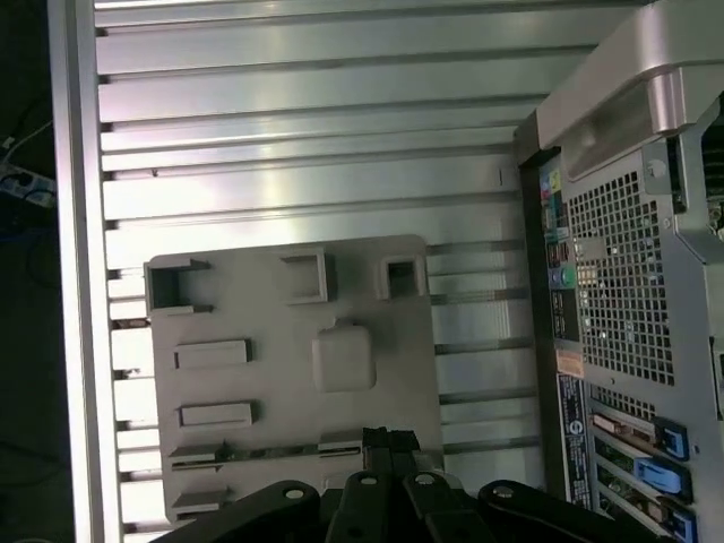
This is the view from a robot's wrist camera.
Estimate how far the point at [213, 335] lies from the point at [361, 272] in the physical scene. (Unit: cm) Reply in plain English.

It comes to 12.4 centimeters.

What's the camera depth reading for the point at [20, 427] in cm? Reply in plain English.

Close to 114.7 centimeters.

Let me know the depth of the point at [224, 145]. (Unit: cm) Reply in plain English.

Around 36.0 centimeters.

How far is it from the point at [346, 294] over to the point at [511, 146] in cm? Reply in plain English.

Around 18.0 centimeters.

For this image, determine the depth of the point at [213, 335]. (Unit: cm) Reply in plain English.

Approximately 34.5 centimeters.

